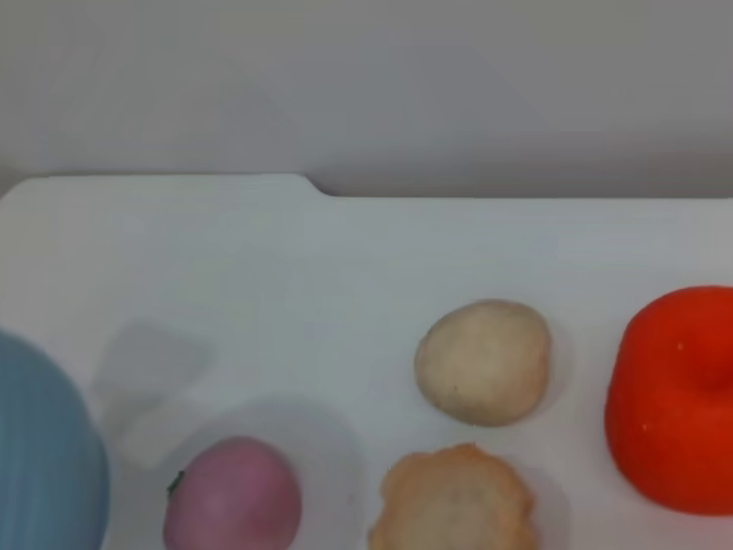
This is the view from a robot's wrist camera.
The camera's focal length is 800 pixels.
The spot at (119, 27): more than 1 meter from the lens or not? Write 1 for yes and 0 for no. -> 0
From where the camera stands, is the bread at pixel (455, 525) or the spot at (184, 263) closer? Answer in a sentence. -> Of the bread at pixel (455, 525) and the spot at (184, 263), the shallower in depth is the bread at pixel (455, 525).
Depth reading at the spot at (162, 492)? Answer in a sentence. -> The spot at (162, 492) has a depth from the camera of 0.442 meters.
Which of these is closer to the viewer: the spot at (699, 439) or the spot at (586, 15)? Answer in a sentence. -> When the spot at (699, 439) and the spot at (586, 15) are compared by distance to the camera, the closer is the spot at (699, 439).
What's the distance to the spot at (428, 126) from the camera position? Answer in a sentence. -> The camera sees the spot at (428, 126) at a depth of 0.508 meters.
What's the camera's distance to the spot at (170, 306)? Answer in a sentence. -> Along the camera's viewing axis, the spot at (170, 306) is 0.559 meters out.
